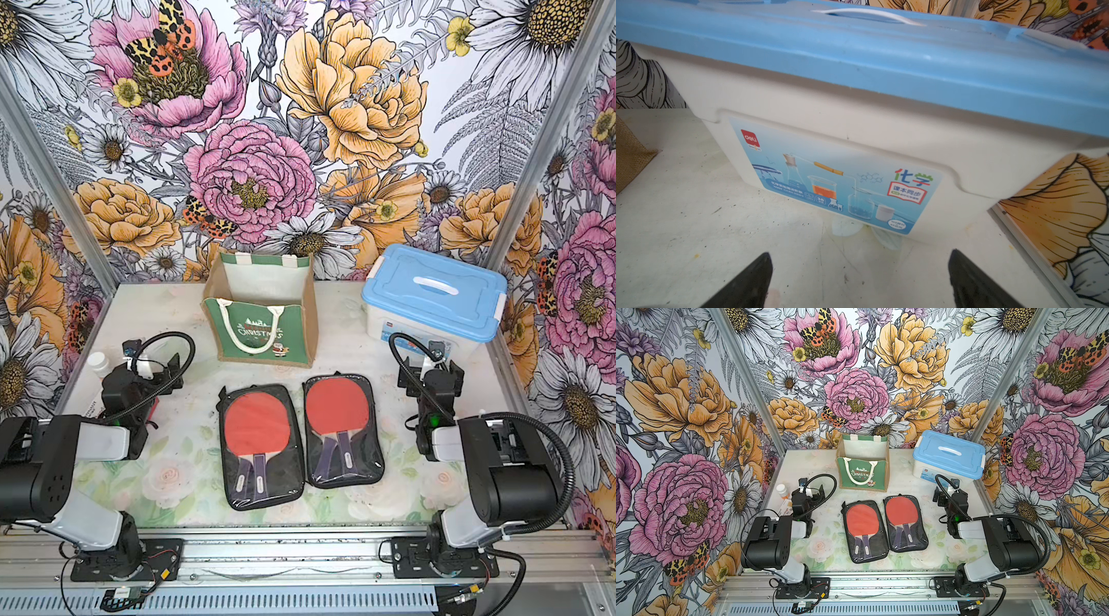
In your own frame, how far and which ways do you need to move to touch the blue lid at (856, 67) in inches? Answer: 0.1 inches left, then 3.5 inches up, then 0.9 inches forward
